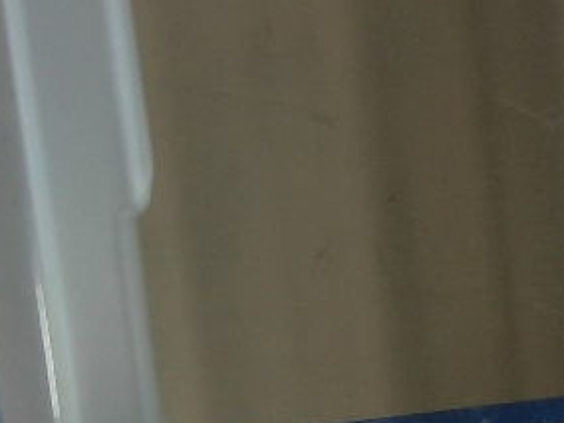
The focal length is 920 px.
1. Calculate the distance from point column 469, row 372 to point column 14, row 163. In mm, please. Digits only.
178
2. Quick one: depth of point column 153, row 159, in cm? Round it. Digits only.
33
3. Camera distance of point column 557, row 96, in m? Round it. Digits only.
0.33
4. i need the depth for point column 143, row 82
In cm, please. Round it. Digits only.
32
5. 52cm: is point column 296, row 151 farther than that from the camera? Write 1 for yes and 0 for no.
0
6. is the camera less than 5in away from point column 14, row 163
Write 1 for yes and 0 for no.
0
